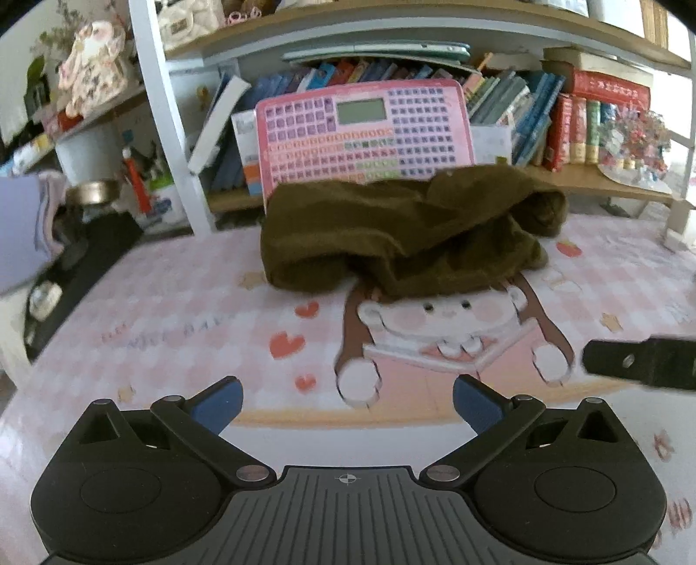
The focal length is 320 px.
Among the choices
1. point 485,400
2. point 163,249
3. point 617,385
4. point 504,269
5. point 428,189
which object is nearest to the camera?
point 485,400

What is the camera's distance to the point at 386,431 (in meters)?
0.209

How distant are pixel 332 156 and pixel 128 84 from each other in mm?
396

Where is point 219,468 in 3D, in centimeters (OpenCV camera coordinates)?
(-2.8, 3.6, 6.0)

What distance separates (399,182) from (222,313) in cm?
26.6

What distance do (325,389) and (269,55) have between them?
0.680 metres

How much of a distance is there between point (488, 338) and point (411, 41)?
0.397 m

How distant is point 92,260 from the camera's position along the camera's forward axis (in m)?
0.451

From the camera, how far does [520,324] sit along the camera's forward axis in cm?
26.5

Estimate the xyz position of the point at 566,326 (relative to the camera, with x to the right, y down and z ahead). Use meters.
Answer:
(0.201, 0.025, 0.252)

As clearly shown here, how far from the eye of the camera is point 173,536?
0.038 m

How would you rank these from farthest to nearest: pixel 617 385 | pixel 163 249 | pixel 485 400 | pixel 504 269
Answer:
pixel 163 249, pixel 504 269, pixel 617 385, pixel 485 400

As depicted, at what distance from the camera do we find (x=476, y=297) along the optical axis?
0.986ft

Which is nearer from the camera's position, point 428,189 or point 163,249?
point 428,189

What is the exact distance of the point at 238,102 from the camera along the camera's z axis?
43.5 cm

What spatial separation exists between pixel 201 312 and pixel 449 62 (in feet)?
1.535

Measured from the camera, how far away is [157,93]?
0.362 m

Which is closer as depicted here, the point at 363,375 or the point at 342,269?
the point at 363,375

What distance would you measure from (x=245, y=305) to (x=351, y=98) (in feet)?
1.062

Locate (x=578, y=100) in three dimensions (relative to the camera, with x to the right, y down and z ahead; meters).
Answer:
(0.427, -0.373, 0.406)

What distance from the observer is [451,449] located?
19.1cm

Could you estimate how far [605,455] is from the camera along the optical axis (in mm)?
52
